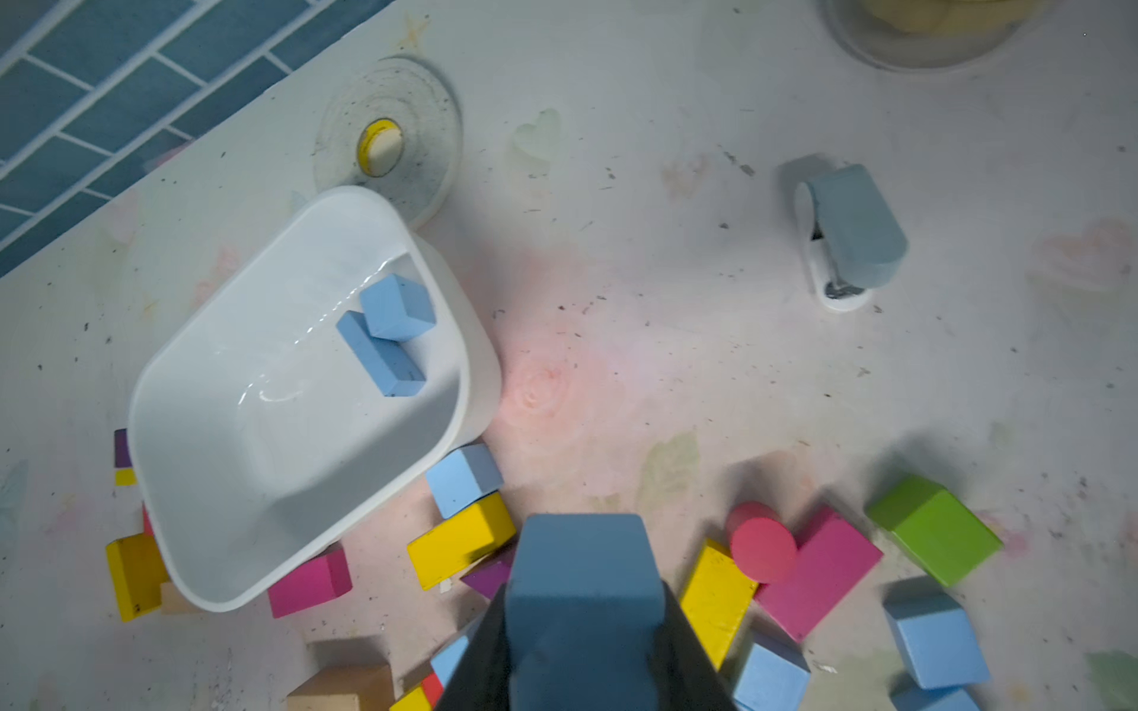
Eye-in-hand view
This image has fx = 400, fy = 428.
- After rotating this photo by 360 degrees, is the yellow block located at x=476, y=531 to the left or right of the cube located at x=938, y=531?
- Left
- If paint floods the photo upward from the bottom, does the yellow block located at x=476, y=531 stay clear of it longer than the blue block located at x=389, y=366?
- No
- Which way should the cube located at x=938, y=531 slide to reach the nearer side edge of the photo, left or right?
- Right
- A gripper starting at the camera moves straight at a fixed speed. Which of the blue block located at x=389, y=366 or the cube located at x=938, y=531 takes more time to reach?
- The blue block
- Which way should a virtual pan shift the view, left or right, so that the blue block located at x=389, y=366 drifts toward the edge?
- Right
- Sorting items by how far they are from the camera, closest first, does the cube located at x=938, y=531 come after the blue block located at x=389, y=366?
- No
